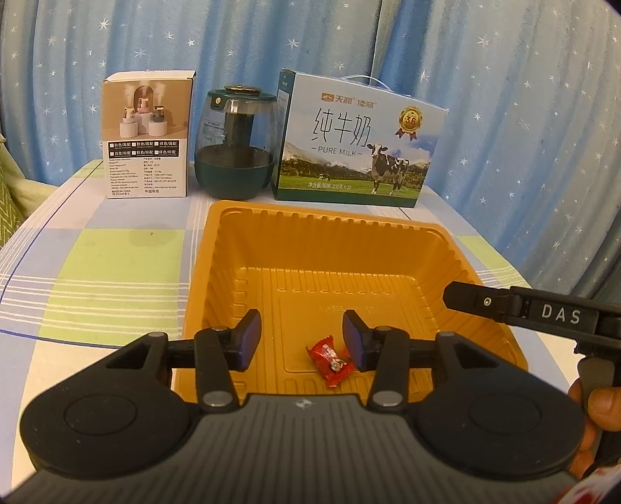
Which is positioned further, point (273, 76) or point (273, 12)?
point (273, 76)

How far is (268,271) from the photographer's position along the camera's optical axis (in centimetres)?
30.9

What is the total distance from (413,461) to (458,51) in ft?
2.54

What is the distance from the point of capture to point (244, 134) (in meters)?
0.39

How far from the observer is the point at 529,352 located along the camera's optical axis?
0.27 metres

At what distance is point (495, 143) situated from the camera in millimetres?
624

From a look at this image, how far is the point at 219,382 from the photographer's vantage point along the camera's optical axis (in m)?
0.07

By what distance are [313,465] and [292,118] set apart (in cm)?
40.9

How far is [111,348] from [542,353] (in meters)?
0.49

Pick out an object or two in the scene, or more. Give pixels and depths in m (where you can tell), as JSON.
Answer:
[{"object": "small red wrapped candy", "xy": [330, 361], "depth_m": 0.215}, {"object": "white product box", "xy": [146, 136], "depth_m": 0.343}, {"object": "orange plastic tray", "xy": [272, 211], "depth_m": 0.285}, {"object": "dark green glass jar", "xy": [235, 144]}, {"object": "pure milk carton", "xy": [357, 140], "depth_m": 0.427}]

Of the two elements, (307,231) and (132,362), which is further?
(307,231)

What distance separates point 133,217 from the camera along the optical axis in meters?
0.35

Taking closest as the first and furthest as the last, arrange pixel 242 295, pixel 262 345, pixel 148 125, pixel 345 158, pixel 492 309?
pixel 492 309
pixel 262 345
pixel 242 295
pixel 148 125
pixel 345 158

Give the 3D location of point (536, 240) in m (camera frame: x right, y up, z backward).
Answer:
(0.866, 0.017, -0.819)

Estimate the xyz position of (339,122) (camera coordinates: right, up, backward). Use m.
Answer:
(0.055, 0.183, -0.404)

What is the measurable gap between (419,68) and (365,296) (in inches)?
21.06

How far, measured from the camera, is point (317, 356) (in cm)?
21.9

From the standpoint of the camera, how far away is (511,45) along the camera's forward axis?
1.486 feet
